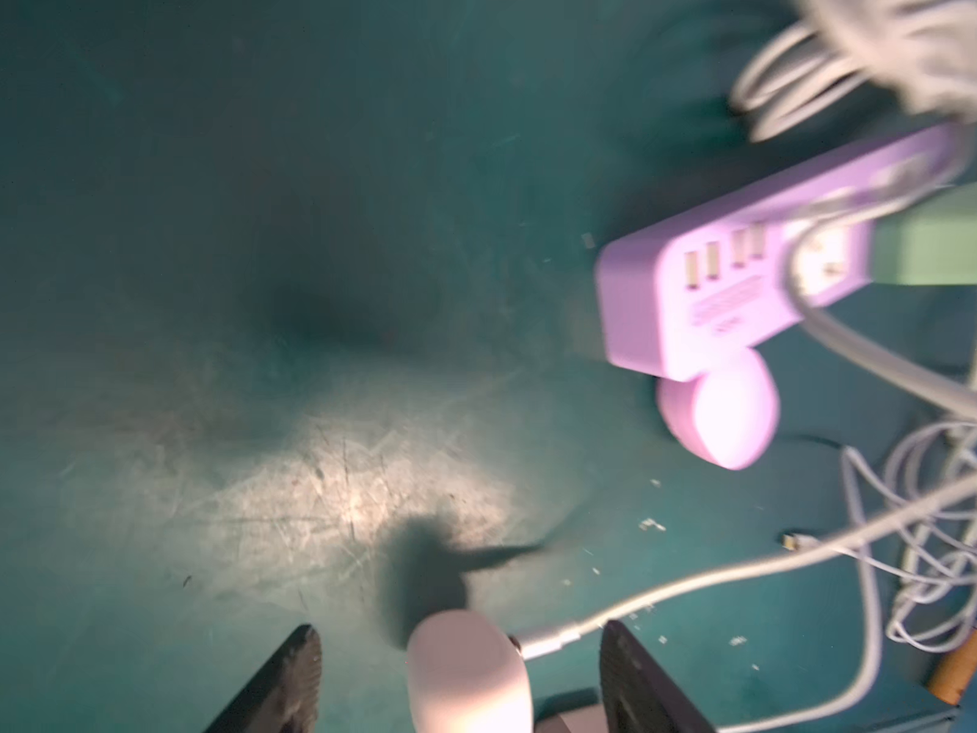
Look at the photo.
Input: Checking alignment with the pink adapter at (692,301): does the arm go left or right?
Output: Right.
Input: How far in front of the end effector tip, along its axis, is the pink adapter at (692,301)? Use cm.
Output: 8.1 cm.
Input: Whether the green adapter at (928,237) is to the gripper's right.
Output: Yes.
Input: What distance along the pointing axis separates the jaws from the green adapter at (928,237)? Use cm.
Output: 9.5 cm.
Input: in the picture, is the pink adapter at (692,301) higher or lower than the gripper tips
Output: Higher.
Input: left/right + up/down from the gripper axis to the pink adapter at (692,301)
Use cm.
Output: 8.3 cm right, 5.1 cm up.
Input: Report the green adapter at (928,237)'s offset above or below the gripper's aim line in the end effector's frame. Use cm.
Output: 7.0 cm up.
